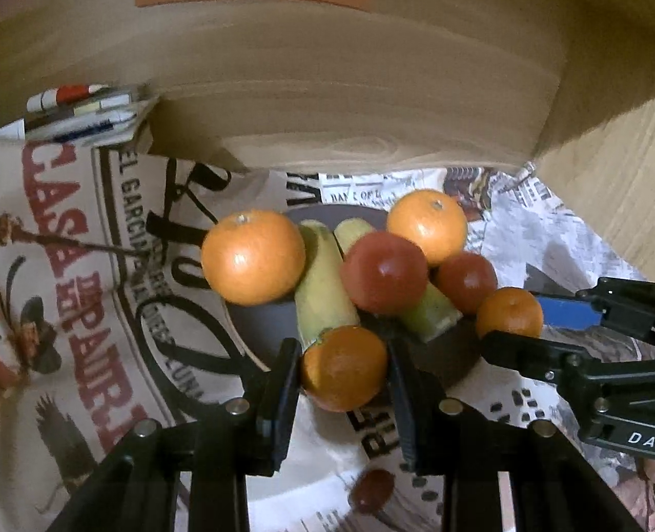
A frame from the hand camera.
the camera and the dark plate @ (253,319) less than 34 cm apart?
Yes.
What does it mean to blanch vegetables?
Boil briefly, then cool in ice water
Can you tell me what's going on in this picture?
A black gripper is at an orange fruit beside a dark plate of fruit and vegetables, on a surface covered with printed sheets.
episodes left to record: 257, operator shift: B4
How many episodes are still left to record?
257 episodes
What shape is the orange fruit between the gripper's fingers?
It is round.
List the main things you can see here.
orange fruits, round red items, yellow-green produce, dark plate, printed sheets, black grippers
